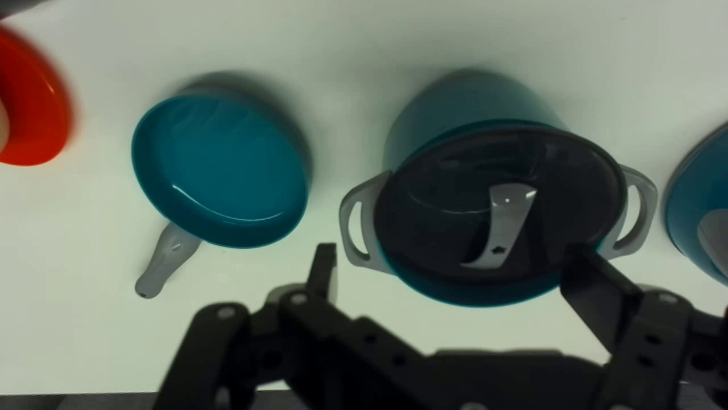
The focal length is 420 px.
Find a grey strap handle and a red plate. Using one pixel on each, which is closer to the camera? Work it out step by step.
Grey strap handle: at (507, 221), depth ~ 17.6 cm
Red plate: at (36, 107), depth ~ 27.0 cm
Comparison: 17.6 < 27.0
Answer: grey strap handle
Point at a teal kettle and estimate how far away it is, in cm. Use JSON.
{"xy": [699, 193], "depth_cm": 25.1}
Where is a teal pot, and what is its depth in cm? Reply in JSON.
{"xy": [471, 102], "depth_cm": 19.8}
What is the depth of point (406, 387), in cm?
7.7
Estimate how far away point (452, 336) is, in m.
0.377
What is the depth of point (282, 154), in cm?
28.3
